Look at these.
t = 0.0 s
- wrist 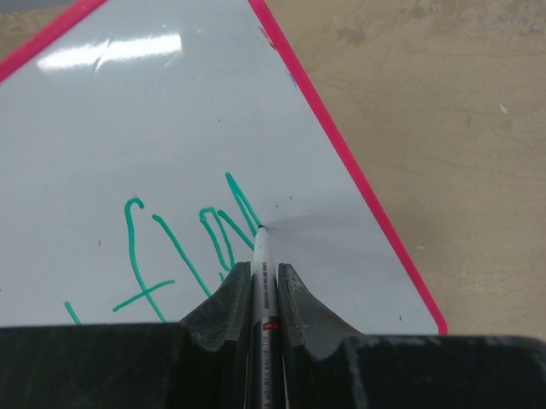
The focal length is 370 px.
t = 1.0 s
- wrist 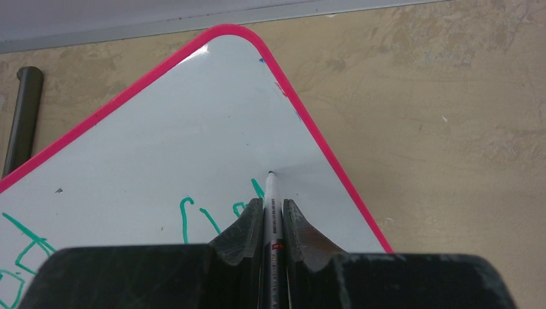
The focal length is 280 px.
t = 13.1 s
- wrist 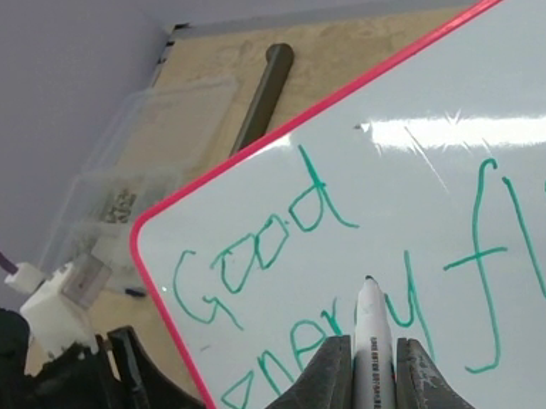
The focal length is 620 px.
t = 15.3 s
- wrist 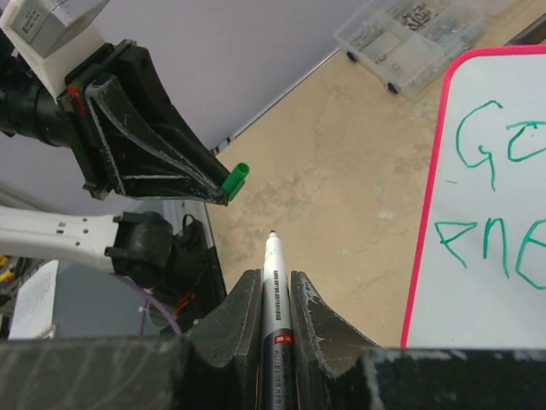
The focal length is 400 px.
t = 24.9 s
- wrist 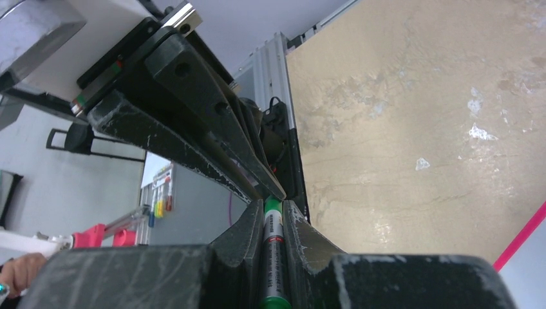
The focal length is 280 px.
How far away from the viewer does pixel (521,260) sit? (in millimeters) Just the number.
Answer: 225
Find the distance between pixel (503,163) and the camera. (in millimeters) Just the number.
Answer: 297
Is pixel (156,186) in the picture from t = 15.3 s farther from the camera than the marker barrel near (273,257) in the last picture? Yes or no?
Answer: yes
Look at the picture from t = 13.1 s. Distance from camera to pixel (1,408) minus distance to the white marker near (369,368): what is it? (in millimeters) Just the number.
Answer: 269
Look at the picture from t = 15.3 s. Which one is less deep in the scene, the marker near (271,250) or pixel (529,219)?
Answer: marker near (271,250)
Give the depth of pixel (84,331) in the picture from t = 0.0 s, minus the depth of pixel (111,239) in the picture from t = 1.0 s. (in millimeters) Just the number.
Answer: -154
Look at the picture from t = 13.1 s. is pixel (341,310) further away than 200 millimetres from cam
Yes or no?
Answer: yes
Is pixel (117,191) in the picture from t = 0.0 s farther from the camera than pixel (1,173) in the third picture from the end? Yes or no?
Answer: no
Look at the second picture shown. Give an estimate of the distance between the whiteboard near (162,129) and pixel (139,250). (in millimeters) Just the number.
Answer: 141
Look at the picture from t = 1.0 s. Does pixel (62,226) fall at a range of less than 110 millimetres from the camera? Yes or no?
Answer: no
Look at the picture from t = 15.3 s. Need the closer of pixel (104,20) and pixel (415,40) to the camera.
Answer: pixel (415,40)
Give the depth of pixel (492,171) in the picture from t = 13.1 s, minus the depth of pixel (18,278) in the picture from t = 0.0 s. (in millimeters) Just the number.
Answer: 147
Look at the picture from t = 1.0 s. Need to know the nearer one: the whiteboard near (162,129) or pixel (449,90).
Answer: whiteboard near (162,129)
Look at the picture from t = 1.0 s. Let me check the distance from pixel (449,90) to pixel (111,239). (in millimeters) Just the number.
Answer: 341
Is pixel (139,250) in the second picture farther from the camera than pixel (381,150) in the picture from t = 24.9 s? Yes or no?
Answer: no
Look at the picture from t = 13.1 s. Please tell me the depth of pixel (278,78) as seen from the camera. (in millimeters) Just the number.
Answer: 700
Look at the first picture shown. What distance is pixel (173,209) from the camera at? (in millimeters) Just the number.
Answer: 176
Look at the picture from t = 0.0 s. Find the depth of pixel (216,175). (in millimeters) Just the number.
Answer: 172
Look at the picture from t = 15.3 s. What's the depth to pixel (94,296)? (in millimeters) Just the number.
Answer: 765
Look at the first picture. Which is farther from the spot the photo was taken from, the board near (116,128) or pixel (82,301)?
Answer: pixel (82,301)
